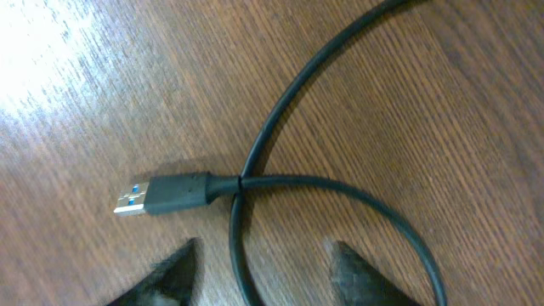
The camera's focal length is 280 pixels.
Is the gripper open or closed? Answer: The gripper looks open, with its two blurry fingertips apart at the bottom edge.
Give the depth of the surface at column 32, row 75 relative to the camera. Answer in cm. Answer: The depth is 11.9 centimeters.
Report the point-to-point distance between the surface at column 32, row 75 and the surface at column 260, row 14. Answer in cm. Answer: roughly 10.3 centimeters
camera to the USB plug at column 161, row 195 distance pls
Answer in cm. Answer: 10.8 centimeters, roughly.
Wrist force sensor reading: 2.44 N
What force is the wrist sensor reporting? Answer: The wrist sensor is reporting 2.44 N.
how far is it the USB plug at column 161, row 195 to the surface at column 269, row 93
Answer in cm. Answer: It comes to 6.0 centimeters.
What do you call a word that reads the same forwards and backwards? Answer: A word that reads the same both ways is called a palindrome.
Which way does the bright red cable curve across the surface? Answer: The cable isn't red; it is black.
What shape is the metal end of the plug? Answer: Flat and rectangular
